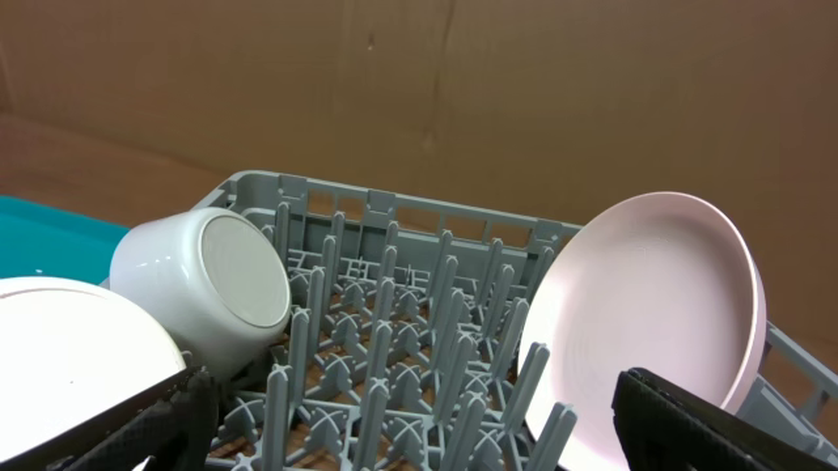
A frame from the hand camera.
| lateral gap from the fingertips to the white bowl at (x=197, y=266) | 124 mm to the left |
| lateral gap from the fingertips to the pinkish-white plate at (x=650, y=300) | 157 mm to the right |
| the pinkish-white plate at (x=650, y=300) camera range | 284 mm |
| jaw tips to the white bowl at (x=197, y=266) forward along the gripper's axis | 136 mm |
